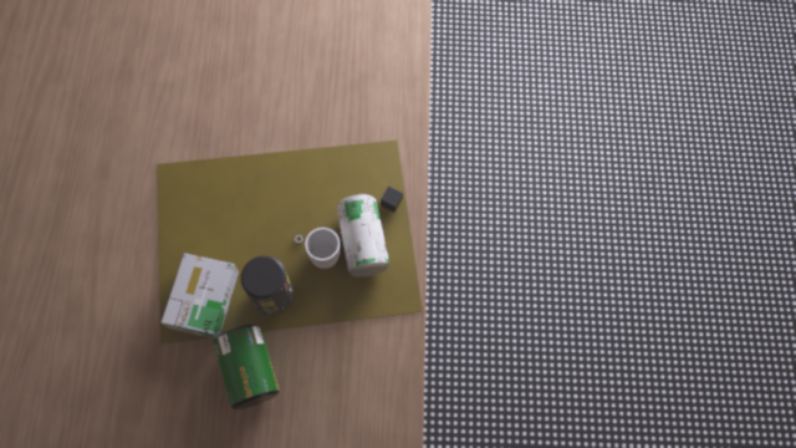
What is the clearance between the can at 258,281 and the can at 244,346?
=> 2.5 centimetres
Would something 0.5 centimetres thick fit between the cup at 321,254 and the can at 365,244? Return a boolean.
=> true
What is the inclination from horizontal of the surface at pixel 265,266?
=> 0°
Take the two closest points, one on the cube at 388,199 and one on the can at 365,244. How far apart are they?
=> 0.9 centimetres
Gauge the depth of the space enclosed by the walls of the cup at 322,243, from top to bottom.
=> 5.9 centimetres
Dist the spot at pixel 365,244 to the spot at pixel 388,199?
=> 10.6 centimetres
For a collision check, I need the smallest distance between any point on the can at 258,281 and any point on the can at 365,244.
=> 9.4 centimetres
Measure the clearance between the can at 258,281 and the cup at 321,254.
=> 4.8 centimetres
